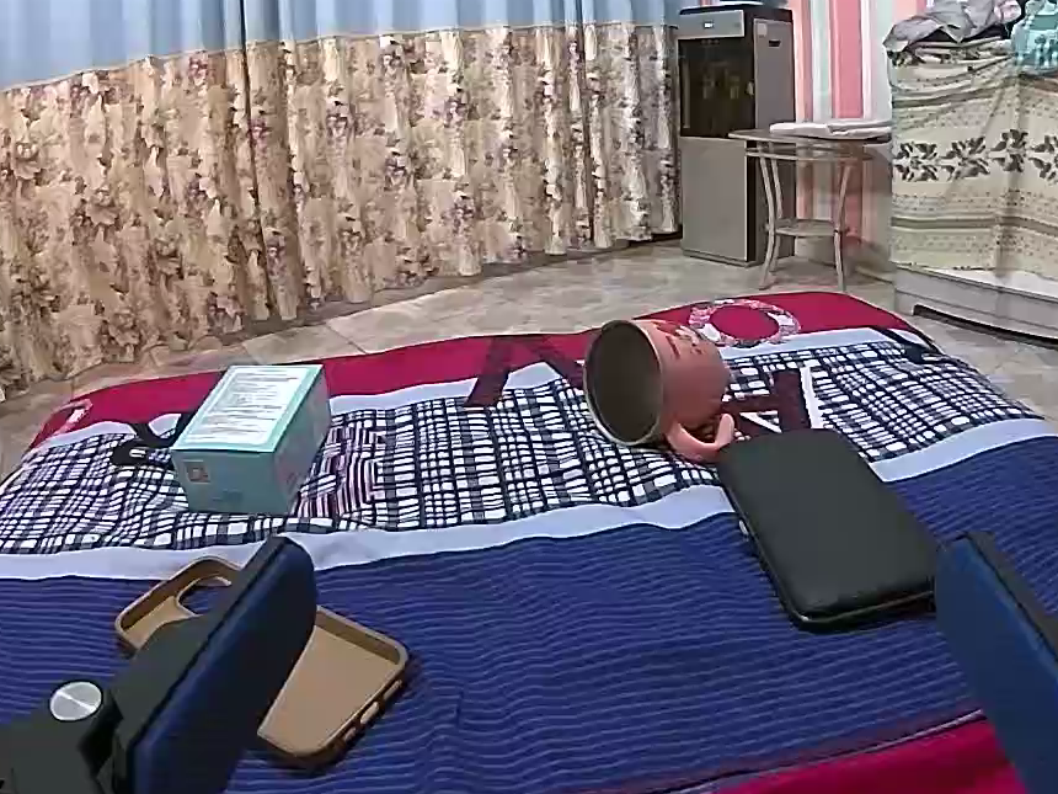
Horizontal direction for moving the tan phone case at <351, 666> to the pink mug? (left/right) Right
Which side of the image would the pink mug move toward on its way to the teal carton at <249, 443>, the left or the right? Left
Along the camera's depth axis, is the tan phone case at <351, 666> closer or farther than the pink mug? Closer
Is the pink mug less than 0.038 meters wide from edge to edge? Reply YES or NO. NO
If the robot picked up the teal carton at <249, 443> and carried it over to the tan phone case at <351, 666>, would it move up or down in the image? Down
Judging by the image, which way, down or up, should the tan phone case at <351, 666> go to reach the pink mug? Up
